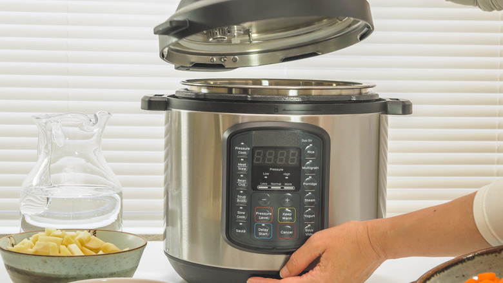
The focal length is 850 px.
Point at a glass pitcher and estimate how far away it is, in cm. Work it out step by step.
Pixel: (70, 177)
Edge pixels: (70, 227), (71, 114)
Size in the image = √((71 - 70)² + (227 - 114)²) = 113 px
Real size ≈ 15.7 cm
Distance from the camera = focal length · real size / size in the image = 850 · 15.7 / 113 = 118.1 cm
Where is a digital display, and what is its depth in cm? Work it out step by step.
Pixel: (276, 156)
Edge pixels: (253, 156), (300, 156)
Size in the image = 300 - 253 = 47 px
Real size ≈ 5.9 cm
Distance from the camera = focal length · real size / size in the image = 850 · 5.9 / 47 = 106.7 cm
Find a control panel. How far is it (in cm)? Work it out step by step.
Pixel: (275, 185)
Edge pixels: (263, 252), (285, 123)
Size in the image = √((285 - 263)² + (252 - 123)²) = 131 px
Real size ≈ 16.3 cm
Distance from the camera = focal length · real size / size in the image = 850 · 16.3 / 131 = 105.8 cm
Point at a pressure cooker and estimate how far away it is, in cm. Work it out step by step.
Pixel: (267, 168)
Edge pixels: (165, 216), (411, 104)
Size in the image = √((411 - 165)² + (216 - 104)²) = 270 px
Real size ≈ 33.9 cm
Distance from the camera = focal length · real size / size in the image = 850 · 33.9 / 270 = 106.7 cm
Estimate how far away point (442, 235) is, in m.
0.988
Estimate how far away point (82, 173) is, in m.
1.180
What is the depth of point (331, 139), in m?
1.056
